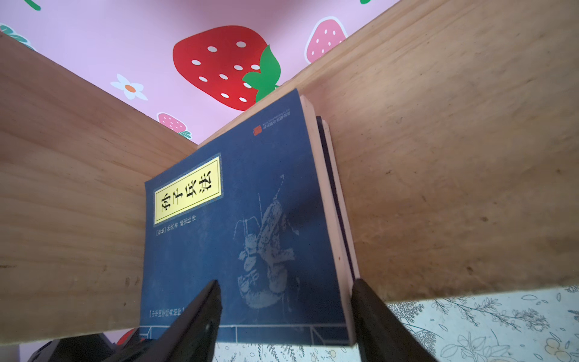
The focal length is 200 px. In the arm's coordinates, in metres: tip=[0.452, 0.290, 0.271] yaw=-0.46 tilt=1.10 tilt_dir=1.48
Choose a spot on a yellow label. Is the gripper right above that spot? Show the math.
Yellow label: pixel (188, 191)
Where the gripper would land: (297, 294)
Gap right in the image ≈ -0.098 m
Gap up in the image ≈ 0.073 m
Image right, in the arm's axes = (cos(yaw), sin(yaw)) = (cos(-0.46), sin(-0.46)) = (0.896, -0.444)
Image up, in the arm's axes = (-sin(yaw), cos(yaw)) = (0.444, 0.896)
Move = gap right · image right + gap up · image up = -0.098 · (0.896, -0.444) + 0.073 · (0.444, 0.896) = (-0.055, 0.109) m
Goal = tip + move = (0.452, 0.290) + (-0.055, 0.109) = (0.397, 0.399) m
Length of the move = √((-0.055)² + 0.109²) = 0.122 m
Lined up (within 0.02 m)? 0.122 ≥ 0.02, so no
